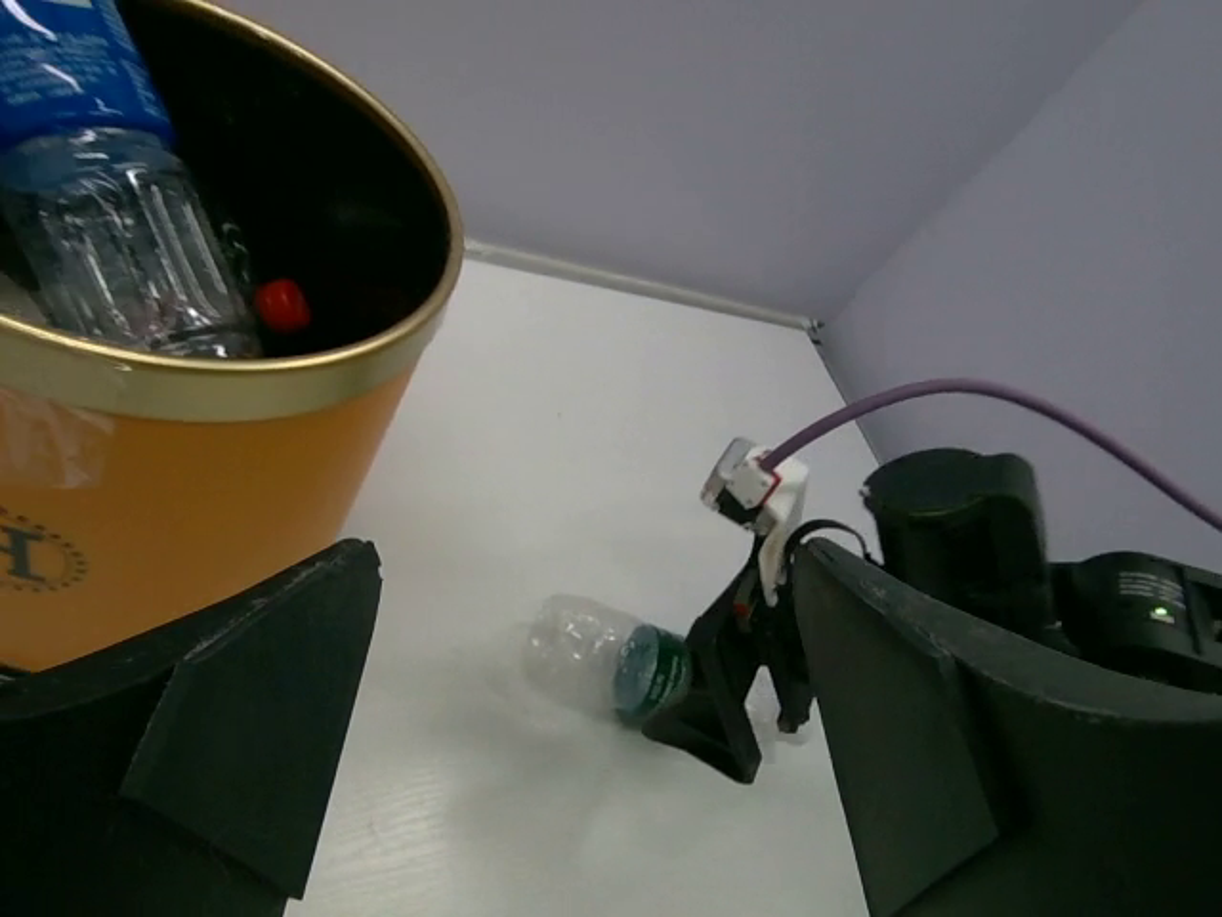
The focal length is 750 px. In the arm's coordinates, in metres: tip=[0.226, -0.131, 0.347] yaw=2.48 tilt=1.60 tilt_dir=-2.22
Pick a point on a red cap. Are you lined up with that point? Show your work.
Red cap: pixel (281, 306)
Spot straight below the gripper: (282, 890)
Offset right in the image ≈ -0.097 m
Offset up in the image ≈ 0.269 m
Image right, in the arm's axes = (cos(yaw), sin(yaw)) = (cos(2.48), sin(2.48)) = (-0.789, 0.614)
Image up, in the arm's axes = (-sin(yaw), cos(yaw)) = (-0.614, -0.789)
Move = offset right * image right + offset up * image up = -0.097 * (-0.789, 0.614) + 0.269 * (-0.614, -0.789) = (-0.089, -0.272) m
Goal = tip + move = (0.226, -0.131) + (-0.089, -0.272) = (0.137, -0.403) m
Distance to move = sqrt((-0.089)^2 + (-0.272)^2) = 0.286 m
Lined up (within 0.02 m)? 0.286 >= 0.02, so no
